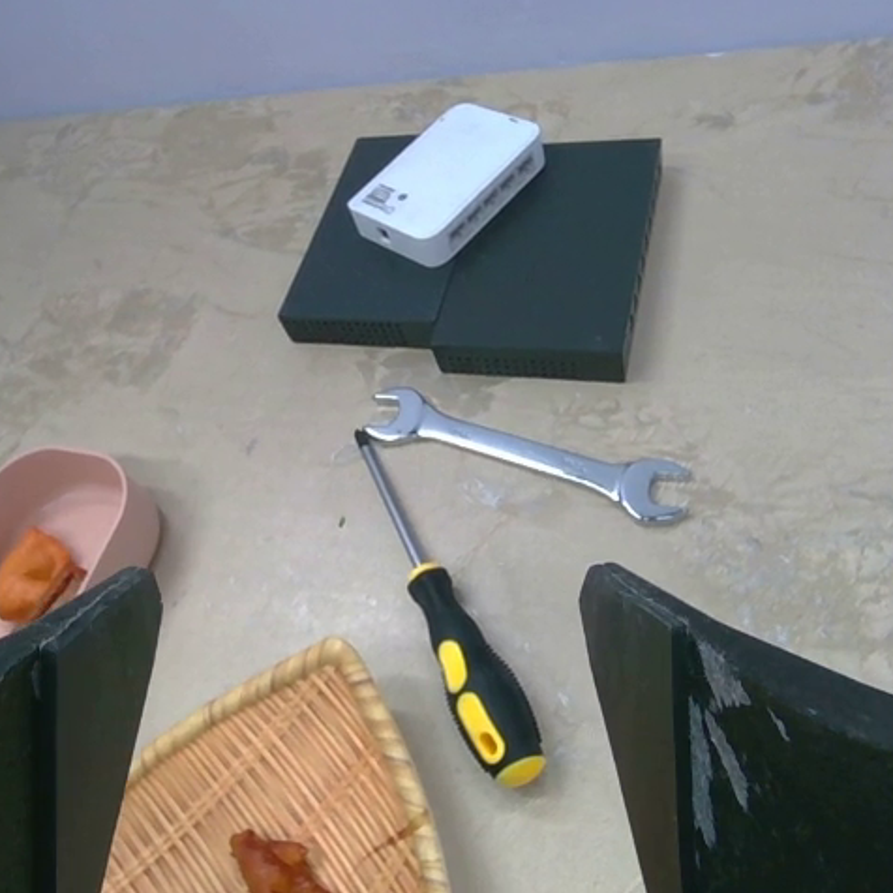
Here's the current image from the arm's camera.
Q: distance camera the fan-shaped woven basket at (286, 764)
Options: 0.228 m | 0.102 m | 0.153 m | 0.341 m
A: 0.341 m
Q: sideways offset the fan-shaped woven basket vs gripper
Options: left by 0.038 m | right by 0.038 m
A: left by 0.038 m
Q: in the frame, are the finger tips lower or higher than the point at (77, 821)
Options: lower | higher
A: higher
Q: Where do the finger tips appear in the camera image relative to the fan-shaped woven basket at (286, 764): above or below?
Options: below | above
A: above
